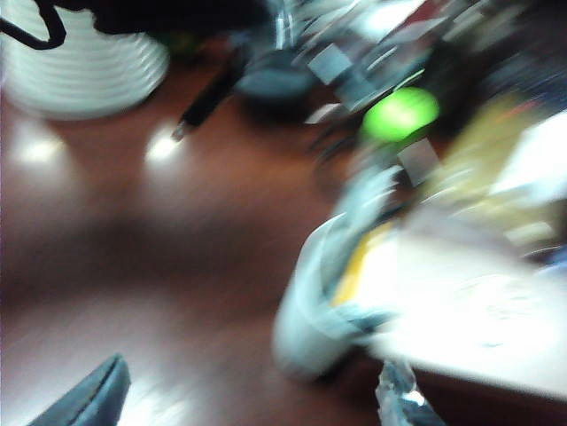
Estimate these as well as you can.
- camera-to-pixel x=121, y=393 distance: 4 inches.
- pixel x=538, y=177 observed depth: 13 inches.
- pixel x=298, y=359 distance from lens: 12 inches.
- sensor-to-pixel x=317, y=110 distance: 20 inches.
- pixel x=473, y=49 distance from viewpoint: 16 inches.
